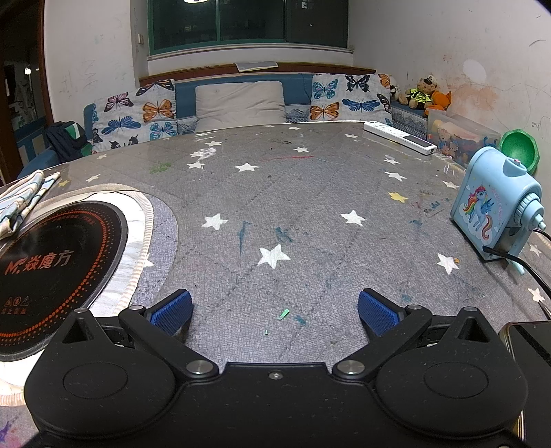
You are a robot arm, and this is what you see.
Query: What is the true 3D distance from pixel (340, 61) to pixel (263, 267)? [metres] A rough figure will do.
Result: around 2.9 meters
Query: In terms of distance to the camera, which is greater: pixel (246, 222) or pixel (340, 61)?
Result: pixel (340, 61)
Query: Looking at this photo, what's the depth of pixel (425, 51)? [metres] A rough figure will do.
Result: around 1.4 meters
